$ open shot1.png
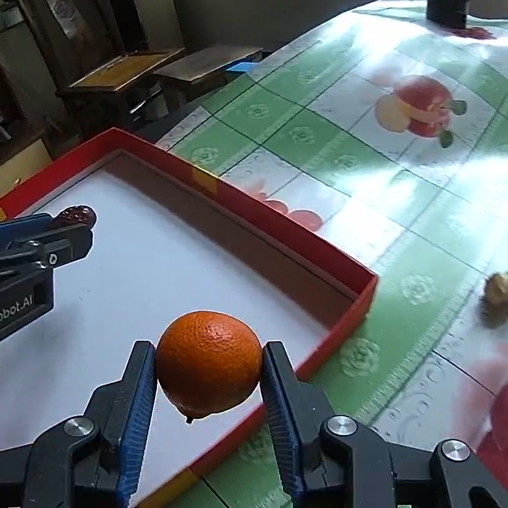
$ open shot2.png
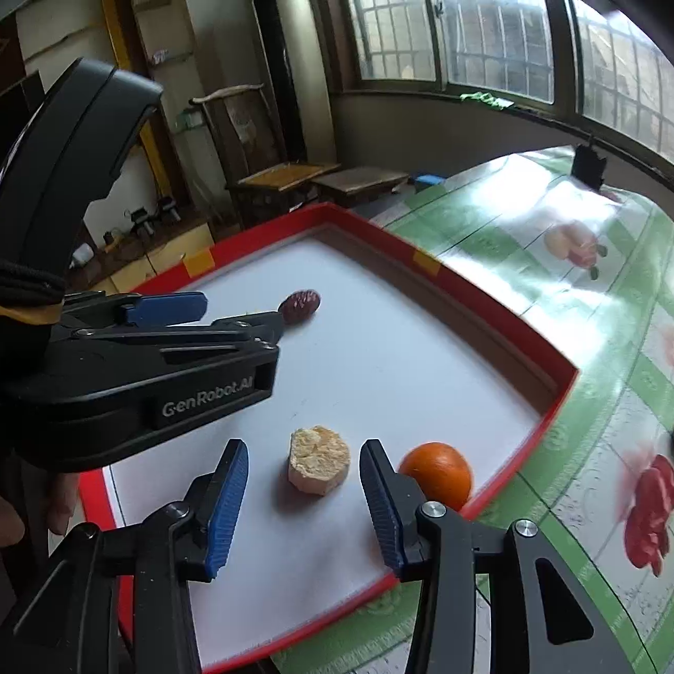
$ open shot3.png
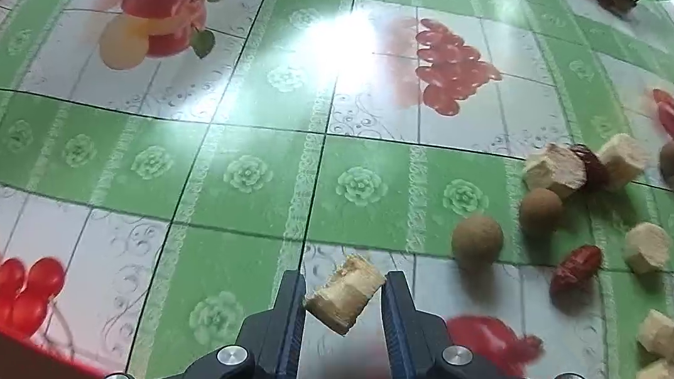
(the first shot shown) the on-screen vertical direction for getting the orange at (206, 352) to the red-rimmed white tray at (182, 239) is up
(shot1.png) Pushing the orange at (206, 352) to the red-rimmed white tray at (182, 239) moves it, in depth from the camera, farther
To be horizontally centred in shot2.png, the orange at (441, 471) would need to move left.
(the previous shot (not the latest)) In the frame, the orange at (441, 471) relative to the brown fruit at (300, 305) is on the right.
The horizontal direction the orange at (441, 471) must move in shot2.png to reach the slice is left.
